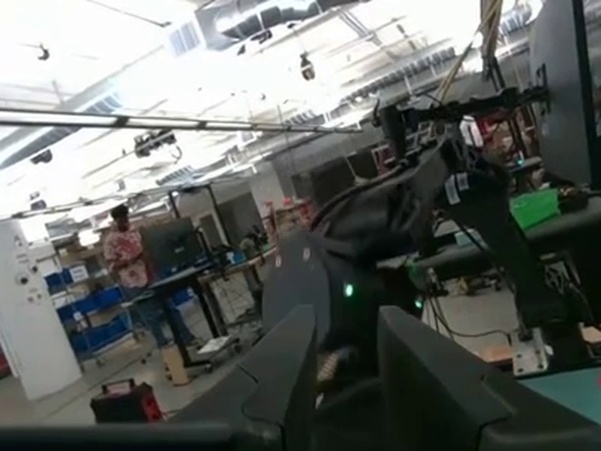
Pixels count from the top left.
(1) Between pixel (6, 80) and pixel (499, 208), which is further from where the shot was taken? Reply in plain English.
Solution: It would be pixel (6, 80).
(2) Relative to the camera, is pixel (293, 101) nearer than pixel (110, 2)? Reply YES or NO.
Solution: NO
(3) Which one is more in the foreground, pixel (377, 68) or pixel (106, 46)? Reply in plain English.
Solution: The closer one is pixel (106, 46).
